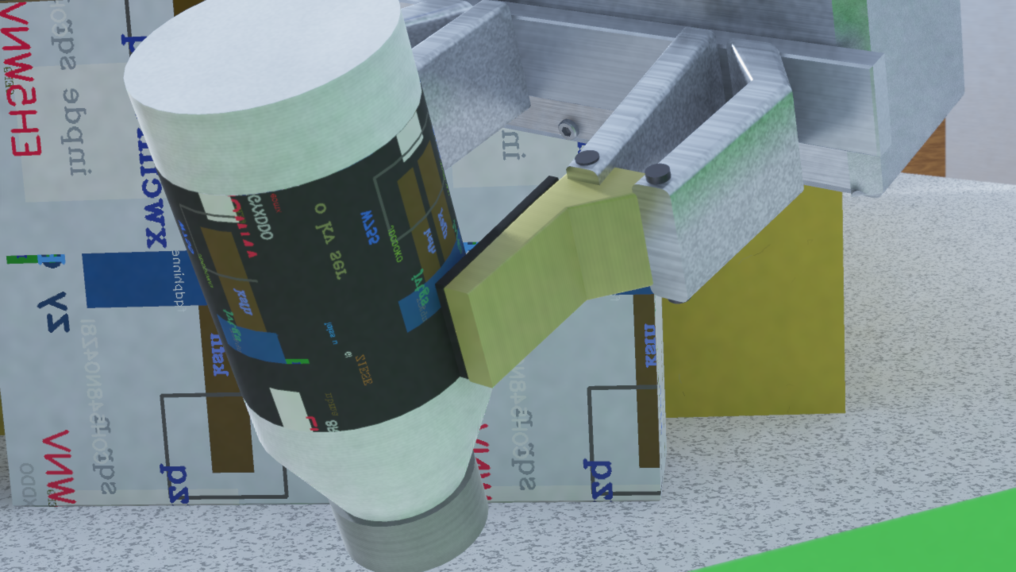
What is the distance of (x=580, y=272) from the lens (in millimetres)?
306

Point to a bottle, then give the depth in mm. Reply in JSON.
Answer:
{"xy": [324, 256], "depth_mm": 273}

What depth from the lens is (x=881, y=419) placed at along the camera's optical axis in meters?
0.633

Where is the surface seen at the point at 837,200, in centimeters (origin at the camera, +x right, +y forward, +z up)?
(12.4, 63.0, 3.2)

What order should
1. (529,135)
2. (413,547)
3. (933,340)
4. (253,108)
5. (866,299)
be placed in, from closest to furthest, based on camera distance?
(253,108)
(413,547)
(529,135)
(933,340)
(866,299)

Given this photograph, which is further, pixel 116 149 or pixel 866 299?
pixel 866 299

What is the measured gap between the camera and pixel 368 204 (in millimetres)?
271

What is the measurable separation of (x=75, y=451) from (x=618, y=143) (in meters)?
0.323

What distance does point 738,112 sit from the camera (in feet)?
1.014

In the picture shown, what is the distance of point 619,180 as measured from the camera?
302 mm

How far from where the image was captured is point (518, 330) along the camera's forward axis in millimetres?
296

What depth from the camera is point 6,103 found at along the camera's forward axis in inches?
21.70

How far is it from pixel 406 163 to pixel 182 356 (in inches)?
11.90

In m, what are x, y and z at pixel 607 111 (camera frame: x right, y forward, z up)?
(0.022, 0.374, 0.039)

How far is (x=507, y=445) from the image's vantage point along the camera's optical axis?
55.1cm

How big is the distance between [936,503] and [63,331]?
29.1 centimetres

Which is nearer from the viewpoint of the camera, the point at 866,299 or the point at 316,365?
the point at 316,365

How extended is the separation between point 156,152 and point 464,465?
3.44 inches
